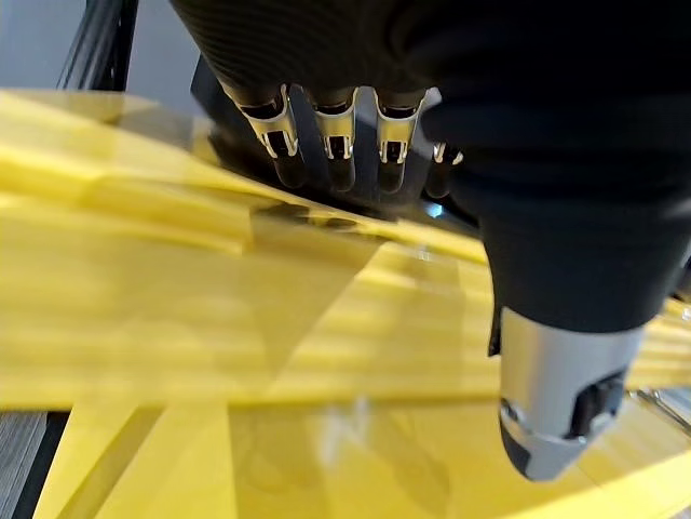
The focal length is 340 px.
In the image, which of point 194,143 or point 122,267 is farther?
point 194,143

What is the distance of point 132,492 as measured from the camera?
165 mm

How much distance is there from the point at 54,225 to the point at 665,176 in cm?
14.2

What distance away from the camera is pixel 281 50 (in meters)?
0.071

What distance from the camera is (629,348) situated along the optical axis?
6.2 centimetres

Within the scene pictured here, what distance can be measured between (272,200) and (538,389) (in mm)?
120

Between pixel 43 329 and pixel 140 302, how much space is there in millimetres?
30

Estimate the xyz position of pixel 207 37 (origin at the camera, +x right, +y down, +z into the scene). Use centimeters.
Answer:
(-3.1, -5.1, 7.2)

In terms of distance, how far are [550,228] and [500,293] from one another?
0.76 inches

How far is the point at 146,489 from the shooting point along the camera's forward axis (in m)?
0.169

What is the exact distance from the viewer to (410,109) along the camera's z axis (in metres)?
0.135

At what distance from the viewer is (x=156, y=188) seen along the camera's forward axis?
0.115 metres

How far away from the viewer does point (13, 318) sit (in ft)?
0.353

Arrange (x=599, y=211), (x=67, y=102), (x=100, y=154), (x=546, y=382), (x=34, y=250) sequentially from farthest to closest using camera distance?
(x=67, y=102)
(x=100, y=154)
(x=34, y=250)
(x=546, y=382)
(x=599, y=211)

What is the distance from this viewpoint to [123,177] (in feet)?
0.383

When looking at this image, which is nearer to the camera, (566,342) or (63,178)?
(566,342)

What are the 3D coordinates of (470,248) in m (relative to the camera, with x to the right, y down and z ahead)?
(0.064, -0.017, 0.186)

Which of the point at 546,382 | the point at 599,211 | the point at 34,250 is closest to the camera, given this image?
the point at 599,211

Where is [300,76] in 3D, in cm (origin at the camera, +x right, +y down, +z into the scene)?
(-1.2, -4.7, 7.9)

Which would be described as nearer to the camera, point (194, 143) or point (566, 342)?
point (566, 342)

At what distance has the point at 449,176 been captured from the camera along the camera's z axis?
0.217ft

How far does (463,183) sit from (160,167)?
14.1 cm
